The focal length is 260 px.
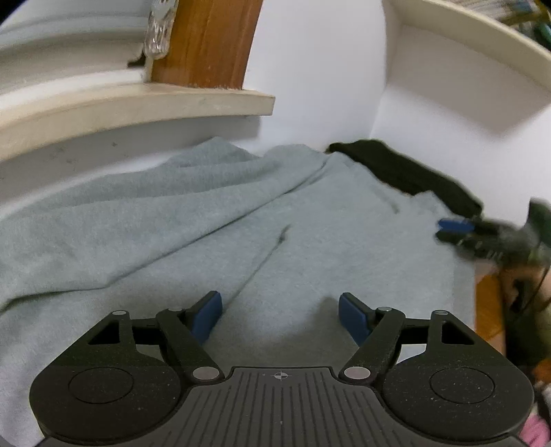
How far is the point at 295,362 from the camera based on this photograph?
0.128 m

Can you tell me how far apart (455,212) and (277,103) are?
402 millimetres

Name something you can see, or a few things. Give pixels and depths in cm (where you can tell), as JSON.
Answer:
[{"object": "wooden table", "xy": [489, 303]}, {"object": "black garment", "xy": [413, 172], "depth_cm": 53.7}, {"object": "grey garment", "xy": [214, 220], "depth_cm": 22.2}, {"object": "window sill", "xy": [138, 107]}]

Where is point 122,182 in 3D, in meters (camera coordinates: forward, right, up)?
(0.195, -0.145, 0.042)

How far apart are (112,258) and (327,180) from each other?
29.3cm

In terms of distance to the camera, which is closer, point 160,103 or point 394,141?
point 160,103

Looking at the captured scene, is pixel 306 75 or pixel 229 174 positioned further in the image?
pixel 306 75

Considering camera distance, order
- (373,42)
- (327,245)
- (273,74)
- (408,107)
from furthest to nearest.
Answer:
1. (408,107)
2. (373,42)
3. (273,74)
4. (327,245)

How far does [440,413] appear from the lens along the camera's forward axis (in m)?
0.036

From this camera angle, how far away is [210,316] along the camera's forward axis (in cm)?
12.1

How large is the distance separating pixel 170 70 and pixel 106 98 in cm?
12.3

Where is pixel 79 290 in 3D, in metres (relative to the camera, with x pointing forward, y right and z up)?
(0.126, -0.134, -0.041)

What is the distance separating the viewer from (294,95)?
39.4 centimetres

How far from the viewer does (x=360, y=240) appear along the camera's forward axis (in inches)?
10.12

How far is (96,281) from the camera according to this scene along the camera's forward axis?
136 millimetres

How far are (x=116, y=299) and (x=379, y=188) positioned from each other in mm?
385

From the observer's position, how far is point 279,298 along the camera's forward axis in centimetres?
17.0

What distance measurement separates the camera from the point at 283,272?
7.63 inches
